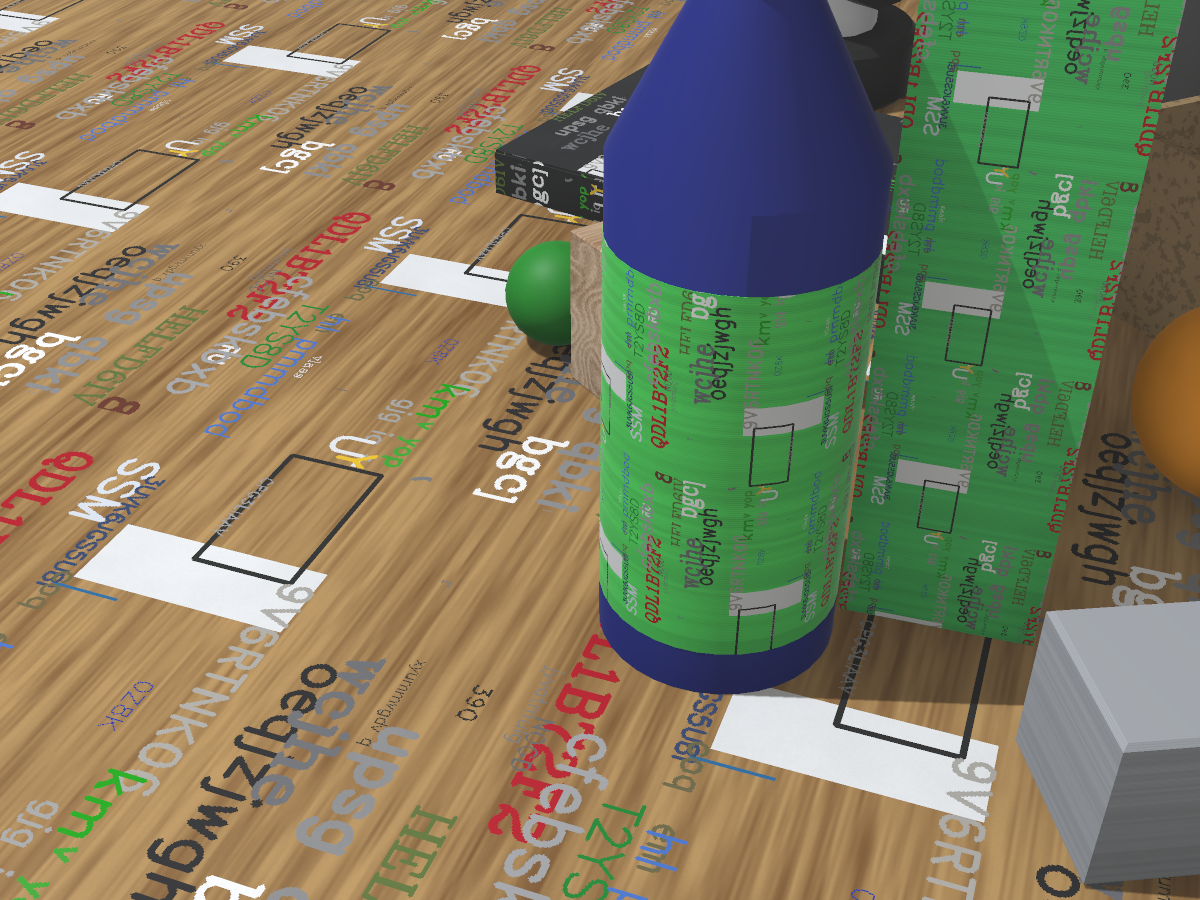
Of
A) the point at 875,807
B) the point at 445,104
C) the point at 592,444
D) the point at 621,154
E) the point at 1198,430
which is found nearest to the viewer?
the point at 621,154

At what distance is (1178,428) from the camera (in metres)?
0.455

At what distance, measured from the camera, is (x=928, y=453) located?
39.7 centimetres

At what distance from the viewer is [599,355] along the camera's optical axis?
0.520 meters

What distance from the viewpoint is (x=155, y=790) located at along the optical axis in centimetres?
37.5

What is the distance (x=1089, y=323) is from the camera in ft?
1.189

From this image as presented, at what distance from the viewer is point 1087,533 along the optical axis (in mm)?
467

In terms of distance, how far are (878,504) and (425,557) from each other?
14.2 cm

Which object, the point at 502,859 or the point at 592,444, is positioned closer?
the point at 502,859

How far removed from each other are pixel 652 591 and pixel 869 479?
0.228 ft

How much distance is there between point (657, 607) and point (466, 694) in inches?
2.34

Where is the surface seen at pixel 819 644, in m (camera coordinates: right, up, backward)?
(0.063, -0.055, -0.414)

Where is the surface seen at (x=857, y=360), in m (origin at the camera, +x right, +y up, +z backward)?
(0.064, 0.022, -0.361)

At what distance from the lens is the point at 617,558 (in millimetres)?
400

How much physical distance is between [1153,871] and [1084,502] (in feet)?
0.516

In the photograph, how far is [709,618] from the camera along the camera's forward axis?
0.390m

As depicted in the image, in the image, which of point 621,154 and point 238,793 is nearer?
point 621,154

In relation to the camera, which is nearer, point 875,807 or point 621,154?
point 621,154

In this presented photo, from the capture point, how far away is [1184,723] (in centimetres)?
33.1

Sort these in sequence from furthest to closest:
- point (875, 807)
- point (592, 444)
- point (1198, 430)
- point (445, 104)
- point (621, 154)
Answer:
1. point (445, 104)
2. point (592, 444)
3. point (1198, 430)
4. point (875, 807)
5. point (621, 154)

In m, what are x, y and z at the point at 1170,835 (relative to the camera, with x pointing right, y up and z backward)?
(0.135, -0.091, -0.344)

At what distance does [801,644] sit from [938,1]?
6.87 inches

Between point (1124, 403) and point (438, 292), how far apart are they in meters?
0.270
